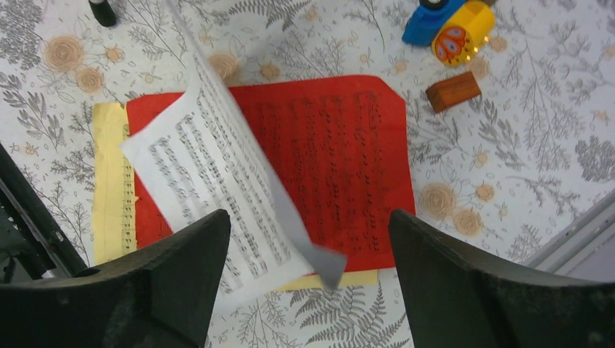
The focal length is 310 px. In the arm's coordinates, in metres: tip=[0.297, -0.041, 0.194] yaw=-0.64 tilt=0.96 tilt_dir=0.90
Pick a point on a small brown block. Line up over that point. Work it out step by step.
Small brown block: at (452, 90)
Where the gripper would land: (305, 208)
Error right in the picture ≈ 0.159 m
Error up in the picture ≈ 0.125 m
Picture right, in the arm's axes = (cos(yaw), sin(yaw)) = (cos(-0.64), sin(-0.64)) = (0.802, -0.597)
Picture up, in the arm's axes = (-sin(yaw), cos(yaw)) = (0.597, 0.802)
Move = error right × picture right + error up × picture up = 0.159 × (0.802, -0.597) + 0.125 × (0.597, 0.802) = (0.202, 0.005) m
Target = tip + move = (0.297, -0.041) + (0.202, 0.005) = (0.499, -0.036) m
Distance to move = √(0.202² + 0.005²) = 0.202 m
Already lined up (within 0.02 m)? 0.202 ≥ 0.02, so no
